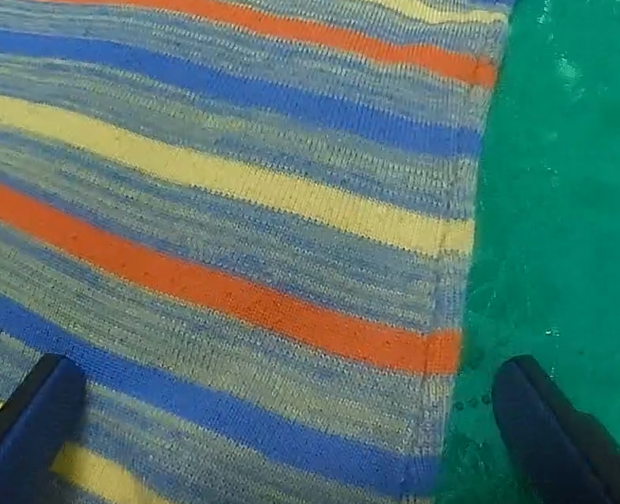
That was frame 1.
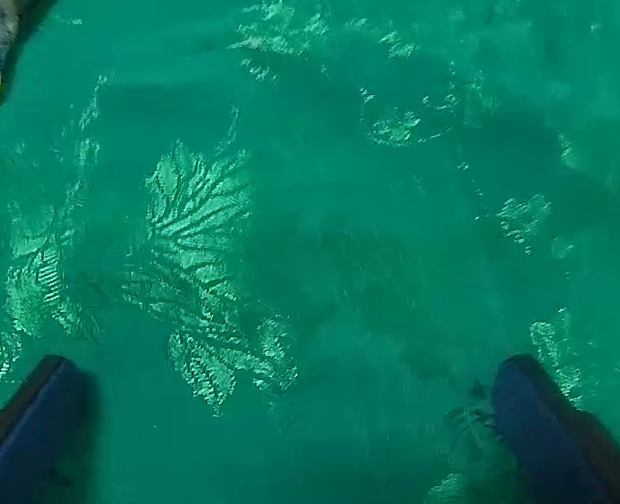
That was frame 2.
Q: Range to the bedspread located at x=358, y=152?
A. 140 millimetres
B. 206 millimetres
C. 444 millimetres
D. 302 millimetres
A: A. 140 millimetres
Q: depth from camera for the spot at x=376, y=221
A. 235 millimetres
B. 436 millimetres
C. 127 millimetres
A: C. 127 millimetres
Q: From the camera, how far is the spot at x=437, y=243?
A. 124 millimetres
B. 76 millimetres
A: A. 124 millimetres
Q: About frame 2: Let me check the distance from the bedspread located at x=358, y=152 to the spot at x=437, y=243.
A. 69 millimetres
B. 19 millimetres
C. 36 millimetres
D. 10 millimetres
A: C. 36 millimetres
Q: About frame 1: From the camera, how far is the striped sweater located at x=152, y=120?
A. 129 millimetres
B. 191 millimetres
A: A. 129 millimetres
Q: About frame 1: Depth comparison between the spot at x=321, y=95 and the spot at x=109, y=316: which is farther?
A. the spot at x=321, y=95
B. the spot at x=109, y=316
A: A. the spot at x=321, y=95
